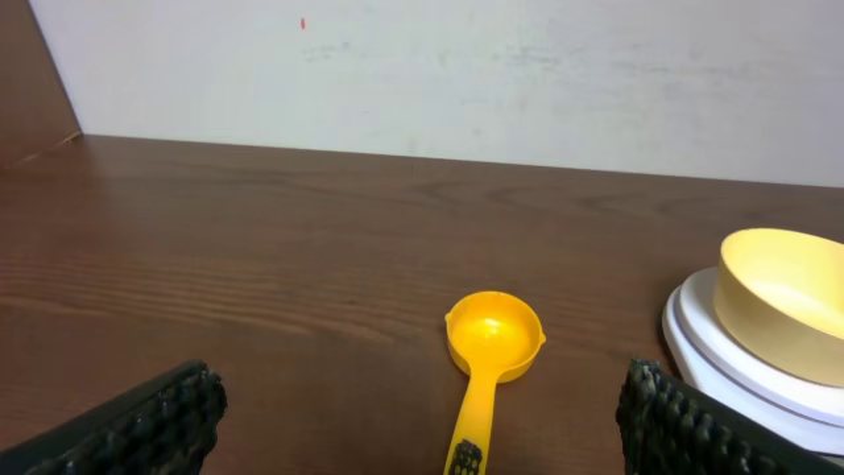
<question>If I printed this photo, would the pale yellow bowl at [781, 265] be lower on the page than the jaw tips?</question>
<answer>Nope</answer>
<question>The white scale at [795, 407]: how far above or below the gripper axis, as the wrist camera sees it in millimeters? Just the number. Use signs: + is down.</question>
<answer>127</answer>
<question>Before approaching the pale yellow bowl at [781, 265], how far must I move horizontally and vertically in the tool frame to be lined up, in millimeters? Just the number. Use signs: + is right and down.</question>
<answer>263, 84</answer>
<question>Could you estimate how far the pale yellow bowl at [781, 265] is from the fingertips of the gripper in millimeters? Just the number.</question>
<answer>342</answer>
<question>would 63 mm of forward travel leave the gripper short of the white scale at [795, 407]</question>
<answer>Yep</answer>
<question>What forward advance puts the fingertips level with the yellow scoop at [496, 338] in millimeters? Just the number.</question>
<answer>177</answer>
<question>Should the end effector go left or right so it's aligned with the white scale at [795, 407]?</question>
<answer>right</answer>
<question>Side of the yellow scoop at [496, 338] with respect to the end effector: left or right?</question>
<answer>right</answer>
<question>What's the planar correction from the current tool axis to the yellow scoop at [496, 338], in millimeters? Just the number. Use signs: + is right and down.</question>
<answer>52, 130</answer>
